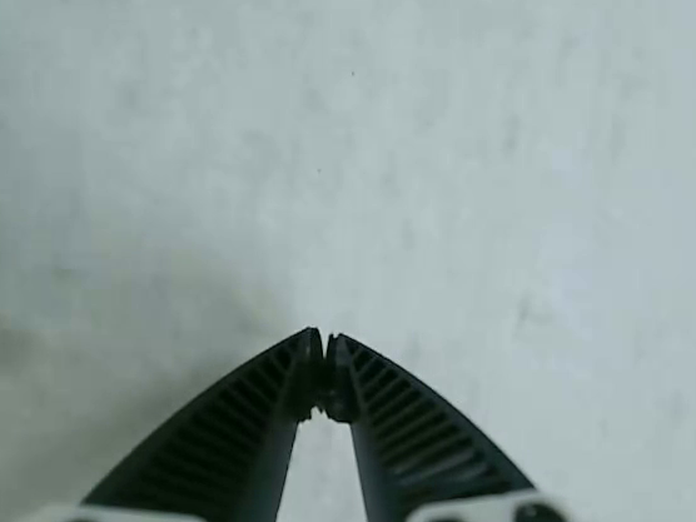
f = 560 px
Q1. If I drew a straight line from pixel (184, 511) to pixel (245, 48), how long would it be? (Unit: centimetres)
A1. 11.2

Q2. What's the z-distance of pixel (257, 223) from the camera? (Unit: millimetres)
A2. 147

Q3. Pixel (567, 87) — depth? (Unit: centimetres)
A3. 18.4

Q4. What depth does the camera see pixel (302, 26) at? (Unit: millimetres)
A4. 154

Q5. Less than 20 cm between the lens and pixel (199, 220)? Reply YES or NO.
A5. YES

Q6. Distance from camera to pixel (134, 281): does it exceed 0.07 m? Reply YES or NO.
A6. YES

